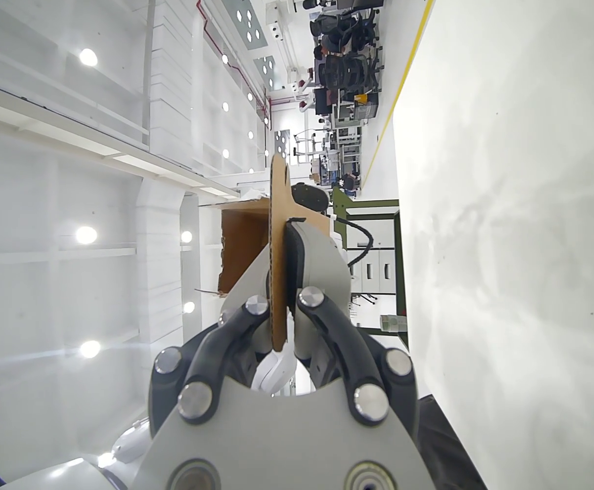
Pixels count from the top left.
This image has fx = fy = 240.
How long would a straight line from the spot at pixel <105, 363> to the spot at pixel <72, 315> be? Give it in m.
about 0.917 m
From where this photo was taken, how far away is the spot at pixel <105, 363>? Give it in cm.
about 343.6 cm
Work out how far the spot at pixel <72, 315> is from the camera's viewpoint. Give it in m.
about 3.141 m
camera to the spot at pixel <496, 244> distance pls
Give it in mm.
about 218 mm
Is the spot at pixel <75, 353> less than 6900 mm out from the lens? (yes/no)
yes
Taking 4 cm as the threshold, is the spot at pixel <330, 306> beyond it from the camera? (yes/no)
yes
